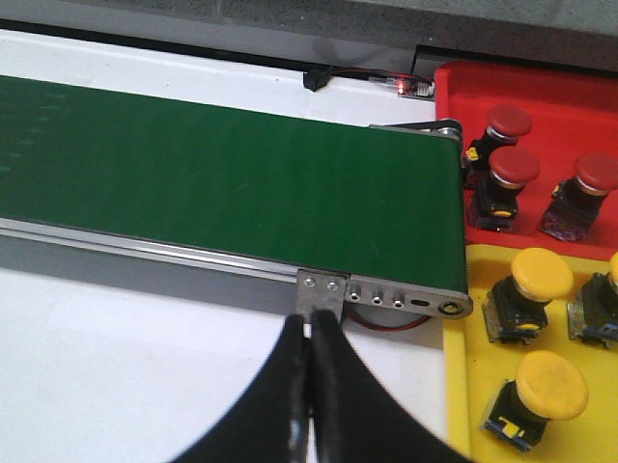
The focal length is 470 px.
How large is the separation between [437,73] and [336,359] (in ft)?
1.614

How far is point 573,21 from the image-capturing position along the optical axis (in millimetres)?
470

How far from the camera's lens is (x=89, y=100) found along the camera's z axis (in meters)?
0.407

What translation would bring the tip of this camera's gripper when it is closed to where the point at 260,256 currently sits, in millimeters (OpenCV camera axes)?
(-35, -9, 197)

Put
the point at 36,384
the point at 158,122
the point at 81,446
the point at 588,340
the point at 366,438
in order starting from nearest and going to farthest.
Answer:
the point at 366,438 → the point at 81,446 → the point at 36,384 → the point at 588,340 → the point at 158,122

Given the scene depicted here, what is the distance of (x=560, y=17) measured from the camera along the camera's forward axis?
0.472 m

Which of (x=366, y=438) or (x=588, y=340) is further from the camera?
(x=588, y=340)

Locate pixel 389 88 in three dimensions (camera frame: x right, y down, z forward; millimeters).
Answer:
(91, -156, 556)

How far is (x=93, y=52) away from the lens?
1.886ft

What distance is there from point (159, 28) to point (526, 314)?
1.654ft

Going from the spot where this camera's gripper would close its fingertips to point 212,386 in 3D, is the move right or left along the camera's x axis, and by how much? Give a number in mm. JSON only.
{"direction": "left", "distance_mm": 69}

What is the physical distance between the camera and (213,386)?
1.079ft

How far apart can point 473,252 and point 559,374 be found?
0.125 m

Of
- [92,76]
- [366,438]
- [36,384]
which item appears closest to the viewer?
[366,438]

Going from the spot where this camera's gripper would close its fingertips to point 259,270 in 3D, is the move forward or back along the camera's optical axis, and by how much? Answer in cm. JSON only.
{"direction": "forward", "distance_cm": 20.0}

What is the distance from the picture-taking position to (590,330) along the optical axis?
33.7 centimetres

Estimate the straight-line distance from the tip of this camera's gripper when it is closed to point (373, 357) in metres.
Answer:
0.242

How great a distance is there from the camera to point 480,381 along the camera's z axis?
1.093 feet

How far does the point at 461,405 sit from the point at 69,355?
0.270 meters

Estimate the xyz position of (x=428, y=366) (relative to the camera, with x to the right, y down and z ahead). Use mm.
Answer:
(84, 104, 343)

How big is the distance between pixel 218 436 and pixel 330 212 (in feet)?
0.904

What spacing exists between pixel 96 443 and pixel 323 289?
0.173m

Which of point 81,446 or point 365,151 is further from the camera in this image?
point 365,151

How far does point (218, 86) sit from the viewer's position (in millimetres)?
545

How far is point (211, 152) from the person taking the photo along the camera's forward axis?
37.4cm

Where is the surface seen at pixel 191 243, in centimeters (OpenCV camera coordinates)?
(-8.1, 1.5, 32.0)

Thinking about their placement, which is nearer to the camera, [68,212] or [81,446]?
[81,446]
